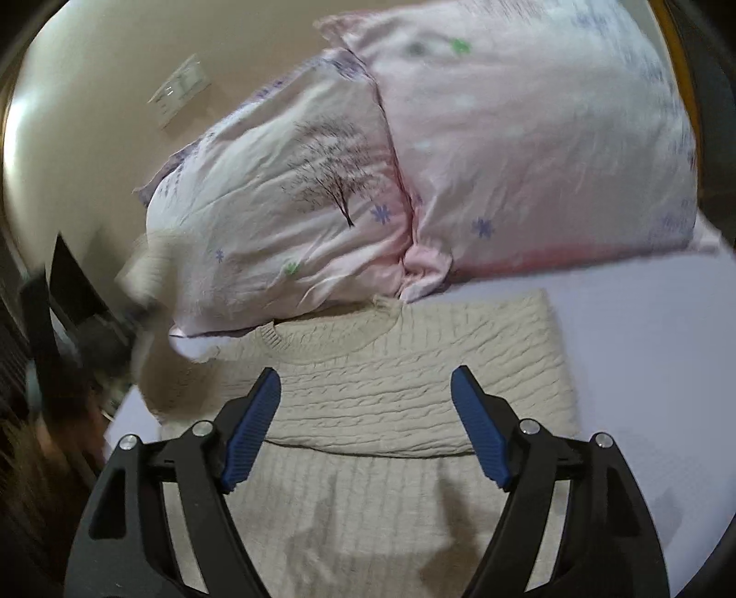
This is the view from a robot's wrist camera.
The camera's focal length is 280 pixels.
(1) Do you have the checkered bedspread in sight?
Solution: no
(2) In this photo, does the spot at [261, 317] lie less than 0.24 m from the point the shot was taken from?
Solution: no
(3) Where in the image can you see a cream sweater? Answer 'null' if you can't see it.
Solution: [414, 368]
